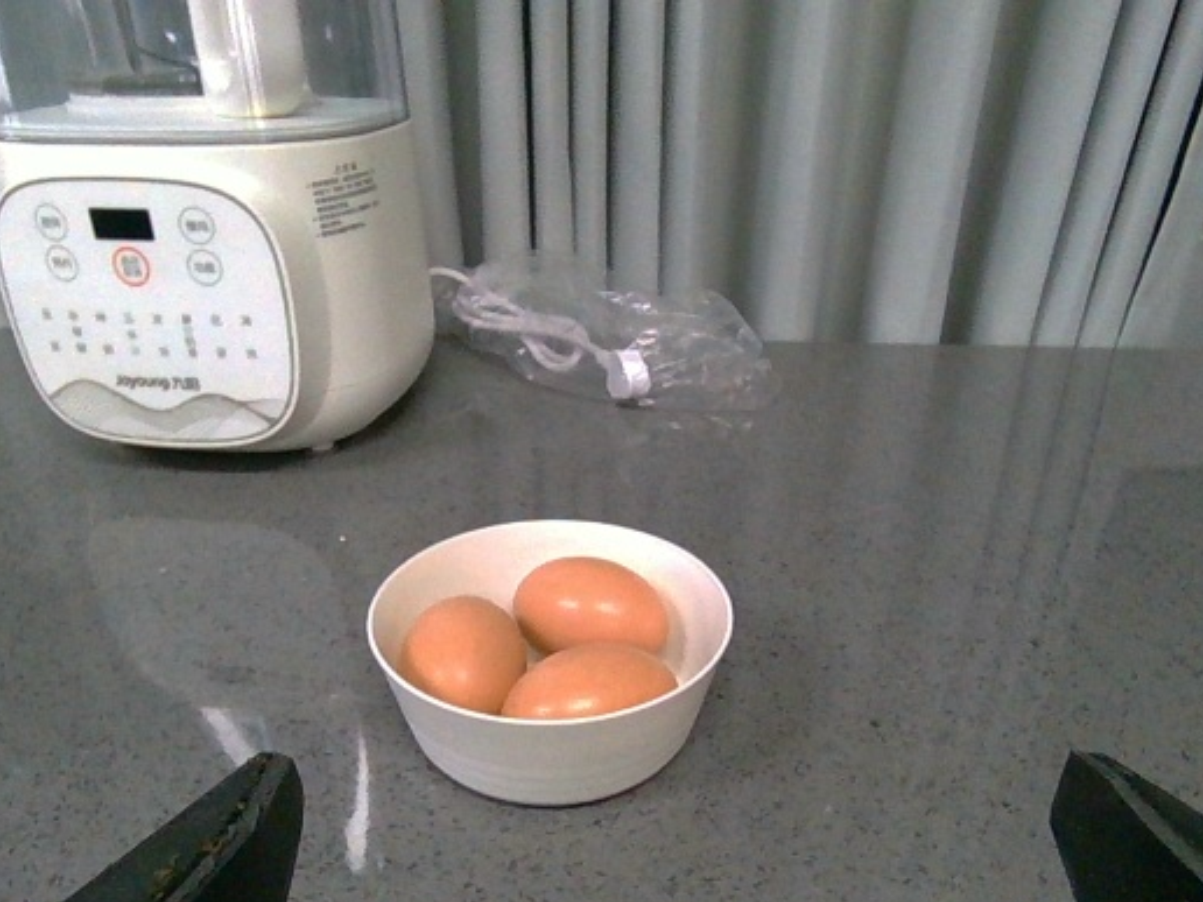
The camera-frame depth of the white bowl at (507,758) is 10.6 in.
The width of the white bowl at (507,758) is 4.3 in.
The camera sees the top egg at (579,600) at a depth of 12.9 in.
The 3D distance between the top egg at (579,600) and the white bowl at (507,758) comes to 2.9 in.
